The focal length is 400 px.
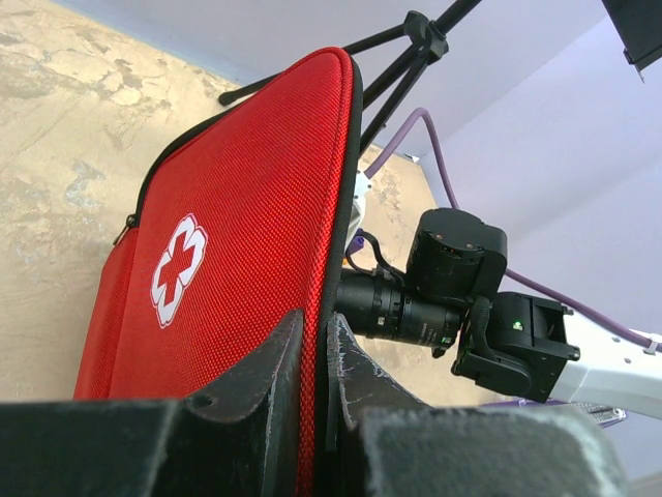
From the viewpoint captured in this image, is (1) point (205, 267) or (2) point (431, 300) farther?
(2) point (431, 300)

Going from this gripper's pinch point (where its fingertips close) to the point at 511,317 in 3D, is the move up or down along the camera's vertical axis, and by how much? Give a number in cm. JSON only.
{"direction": "down", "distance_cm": 2.6}

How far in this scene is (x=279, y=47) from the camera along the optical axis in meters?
0.655

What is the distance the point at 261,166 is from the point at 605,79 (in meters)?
0.844

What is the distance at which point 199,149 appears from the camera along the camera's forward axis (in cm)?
26.3

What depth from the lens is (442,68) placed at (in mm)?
797

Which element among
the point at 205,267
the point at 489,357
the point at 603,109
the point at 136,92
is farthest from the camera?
the point at 603,109

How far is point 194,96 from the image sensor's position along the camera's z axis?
1.884ft

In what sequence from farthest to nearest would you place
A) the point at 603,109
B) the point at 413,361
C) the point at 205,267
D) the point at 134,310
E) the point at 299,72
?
the point at 603,109
the point at 413,361
the point at 134,310
the point at 299,72
the point at 205,267

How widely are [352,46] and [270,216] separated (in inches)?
15.52

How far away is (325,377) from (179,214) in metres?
0.164

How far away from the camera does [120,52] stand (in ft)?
1.697

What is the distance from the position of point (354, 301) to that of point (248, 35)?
1.658 feet

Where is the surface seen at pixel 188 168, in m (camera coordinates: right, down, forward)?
(-0.097, -0.055, 0.262)

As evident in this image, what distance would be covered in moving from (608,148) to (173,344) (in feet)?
2.760

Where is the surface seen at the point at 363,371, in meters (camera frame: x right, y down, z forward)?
(0.006, 0.026, 0.090)

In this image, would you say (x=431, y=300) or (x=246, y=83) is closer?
(x=431, y=300)

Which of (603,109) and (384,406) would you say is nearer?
(384,406)

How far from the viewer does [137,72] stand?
0.521m

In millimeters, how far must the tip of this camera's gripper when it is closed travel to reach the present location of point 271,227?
45

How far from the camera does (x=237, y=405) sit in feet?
0.225

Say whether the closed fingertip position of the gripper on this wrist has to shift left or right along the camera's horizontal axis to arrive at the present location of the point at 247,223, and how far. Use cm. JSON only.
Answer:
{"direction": "left", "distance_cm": 3.3}

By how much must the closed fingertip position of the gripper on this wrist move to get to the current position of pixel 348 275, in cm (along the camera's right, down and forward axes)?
(1.7, -0.5, 18.6)

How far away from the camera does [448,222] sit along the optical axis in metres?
0.291

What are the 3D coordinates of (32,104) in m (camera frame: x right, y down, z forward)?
(-0.311, -0.151, 0.406)

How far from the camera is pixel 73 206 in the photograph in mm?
389

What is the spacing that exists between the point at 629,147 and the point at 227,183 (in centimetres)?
79.5
